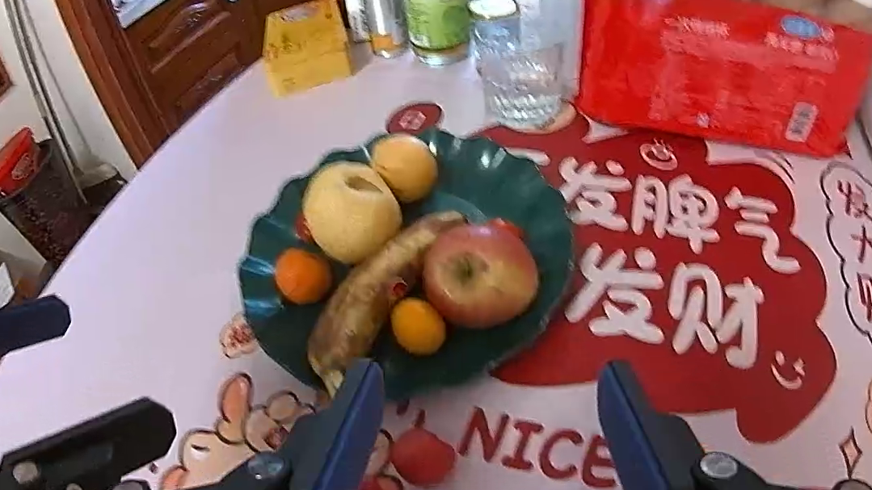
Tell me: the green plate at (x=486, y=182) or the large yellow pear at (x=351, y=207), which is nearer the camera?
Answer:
The large yellow pear
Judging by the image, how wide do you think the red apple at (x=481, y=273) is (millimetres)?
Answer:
68 millimetres
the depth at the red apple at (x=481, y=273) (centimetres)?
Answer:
28.0 centimetres
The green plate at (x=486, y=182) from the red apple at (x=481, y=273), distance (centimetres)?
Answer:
12.8 centimetres
